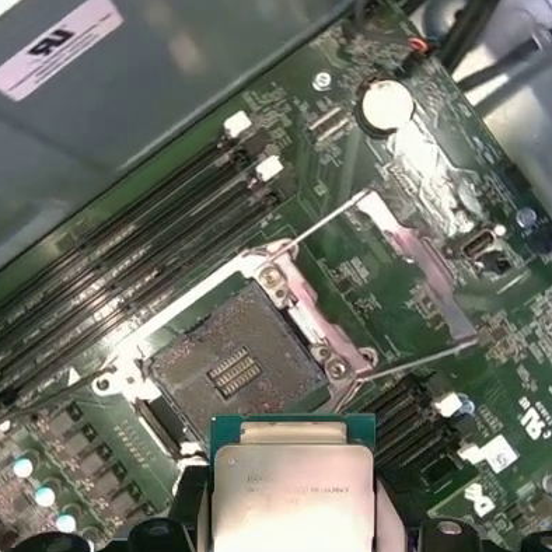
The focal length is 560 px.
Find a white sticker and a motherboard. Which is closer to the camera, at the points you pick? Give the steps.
White sticker: pixel (95, 18), depth ≈ 11.7 cm
Motherboard: pixel (335, 247), depth ≈ 23.0 cm
Depths: 11.7 < 23.0
Answer: white sticker
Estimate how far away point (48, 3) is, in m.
0.102
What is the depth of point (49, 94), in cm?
13.3
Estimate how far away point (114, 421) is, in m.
0.232
